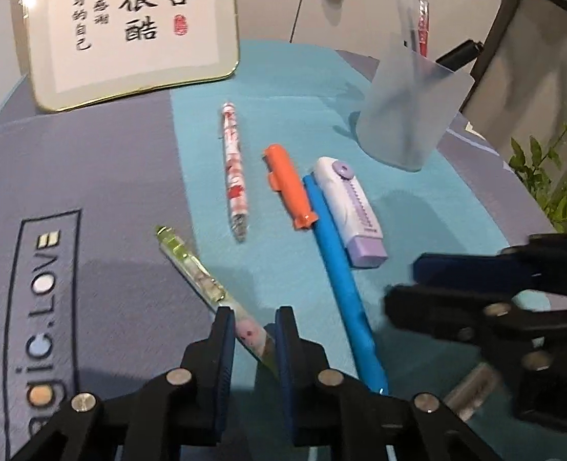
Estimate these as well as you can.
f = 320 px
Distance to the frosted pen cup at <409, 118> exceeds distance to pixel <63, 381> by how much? Roughly 0.122 m.
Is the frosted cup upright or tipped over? The frosted cup is standing upright.
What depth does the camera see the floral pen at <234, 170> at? 0.183 m, roughly.
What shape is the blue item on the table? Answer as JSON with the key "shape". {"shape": "long and thin"}
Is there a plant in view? Yes, at the right edge.
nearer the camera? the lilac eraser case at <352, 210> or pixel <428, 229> The lilac eraser case at <352, 210>, by the look of it.
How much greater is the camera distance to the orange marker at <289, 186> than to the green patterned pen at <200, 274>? by 0.044 m
